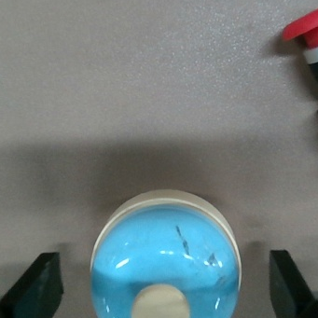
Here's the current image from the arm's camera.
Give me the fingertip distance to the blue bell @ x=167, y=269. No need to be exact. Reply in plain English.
Measured from the fingertips, the blue bell @ x=167, y=269 is 4 centimeters away.
